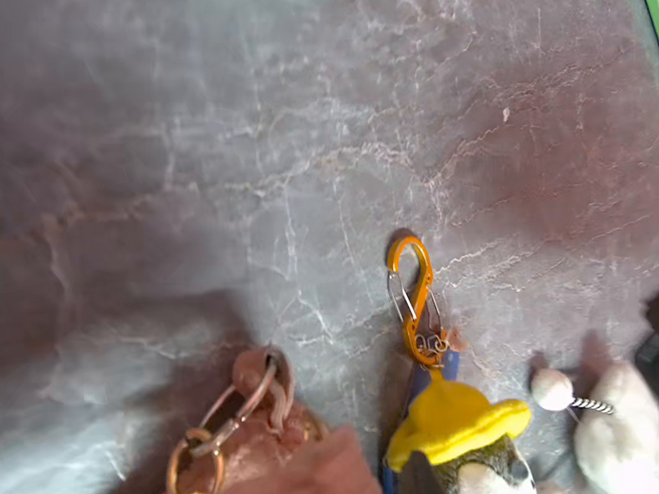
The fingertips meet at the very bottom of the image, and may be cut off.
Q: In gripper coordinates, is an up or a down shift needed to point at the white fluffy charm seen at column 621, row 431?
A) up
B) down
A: B)
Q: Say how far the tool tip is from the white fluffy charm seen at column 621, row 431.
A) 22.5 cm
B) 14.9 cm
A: A)
